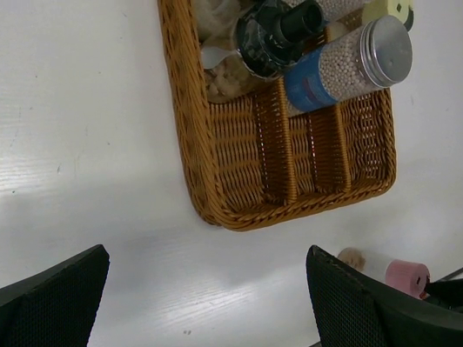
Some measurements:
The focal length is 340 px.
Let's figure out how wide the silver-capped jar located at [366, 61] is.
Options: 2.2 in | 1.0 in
2.2 in
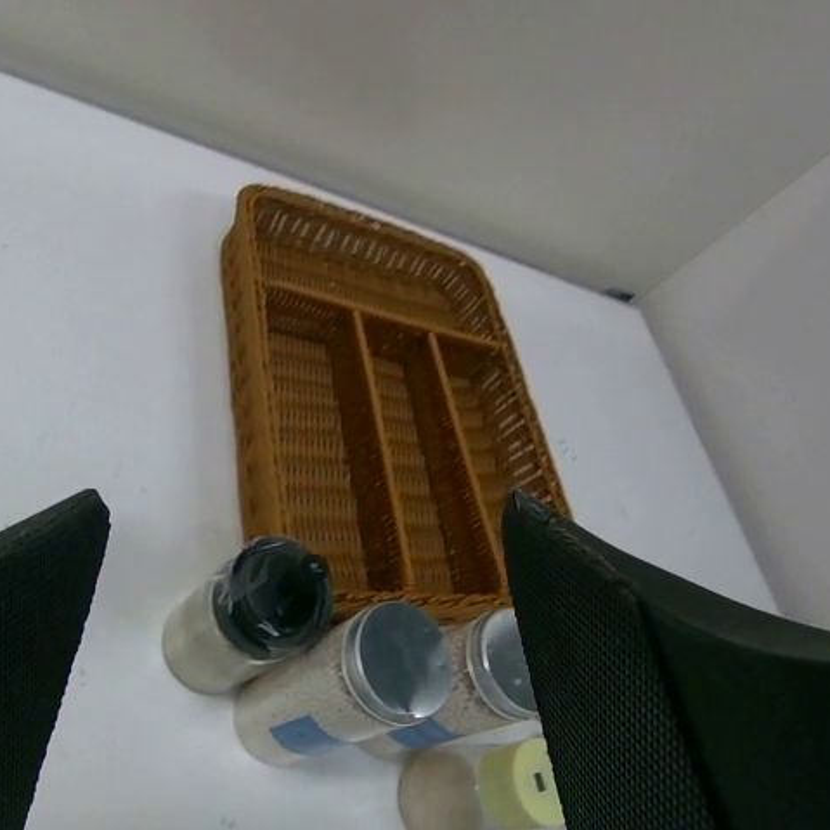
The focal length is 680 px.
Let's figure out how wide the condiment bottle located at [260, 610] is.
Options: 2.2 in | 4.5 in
2.2 in
